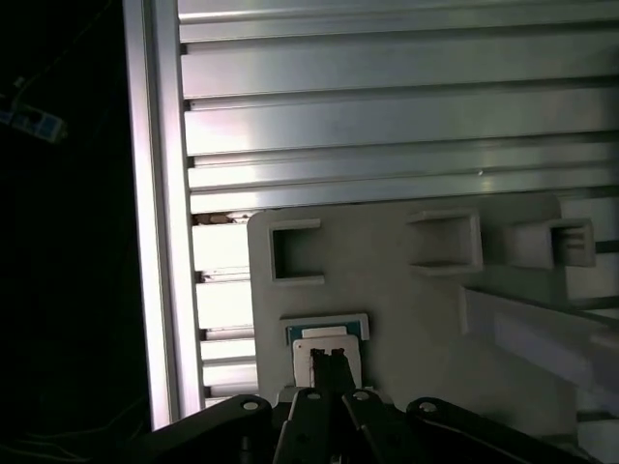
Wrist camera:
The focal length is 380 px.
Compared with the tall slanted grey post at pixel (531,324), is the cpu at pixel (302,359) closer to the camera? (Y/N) N.
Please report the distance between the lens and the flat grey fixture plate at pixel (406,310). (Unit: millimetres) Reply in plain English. From the lens, the flat grey fixture plate at pixel (406,310) is about 261 mm away.
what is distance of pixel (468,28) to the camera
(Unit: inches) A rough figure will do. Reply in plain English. Along the camera's viewing axis, pixel (468,28) is 11 in out.
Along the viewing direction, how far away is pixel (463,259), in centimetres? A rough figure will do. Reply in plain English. From the viewpoint of this photo, pixel (463,259) is 24 cm away.
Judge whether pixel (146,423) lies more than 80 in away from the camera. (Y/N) N.
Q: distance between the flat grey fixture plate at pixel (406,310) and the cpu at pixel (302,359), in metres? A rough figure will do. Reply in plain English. Straight-line distance, the flat grey fixture plate at pixel (406,310) to the cpu at pixel (302,359): 0.08 m.
